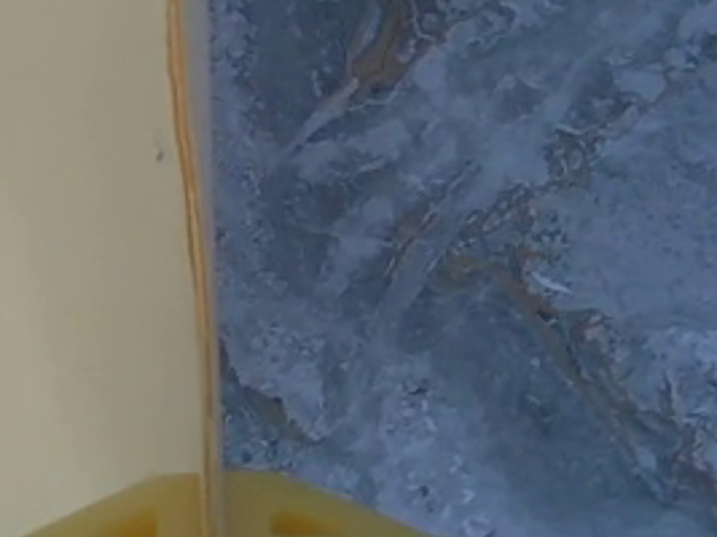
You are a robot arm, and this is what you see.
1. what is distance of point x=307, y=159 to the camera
About 22.8 cm.
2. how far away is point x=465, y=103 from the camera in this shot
About 23.5 cm.
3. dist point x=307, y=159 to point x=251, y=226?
About 1.9 cm.
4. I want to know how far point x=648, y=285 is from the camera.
About 25.3 cm.
